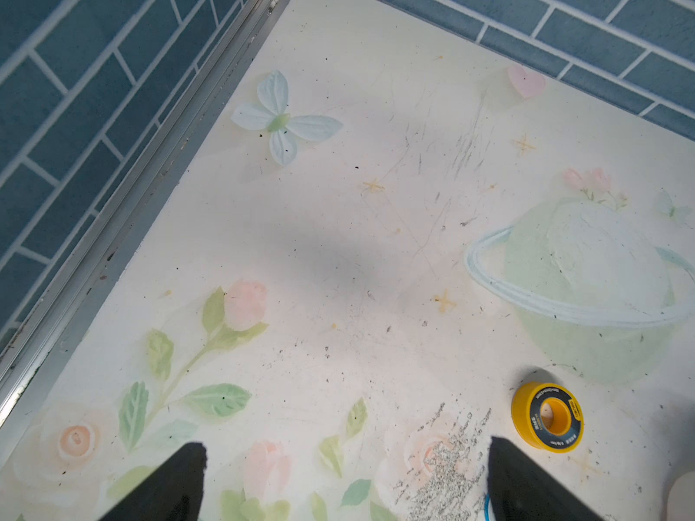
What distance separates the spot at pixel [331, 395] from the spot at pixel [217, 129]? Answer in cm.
28.6 centimeters

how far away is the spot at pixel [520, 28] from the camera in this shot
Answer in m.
0.397 meters

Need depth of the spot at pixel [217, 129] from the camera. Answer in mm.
326 millimeters

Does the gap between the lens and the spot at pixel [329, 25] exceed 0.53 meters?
nope

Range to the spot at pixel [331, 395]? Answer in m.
0.253 meters

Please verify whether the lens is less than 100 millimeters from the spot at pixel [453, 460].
nope

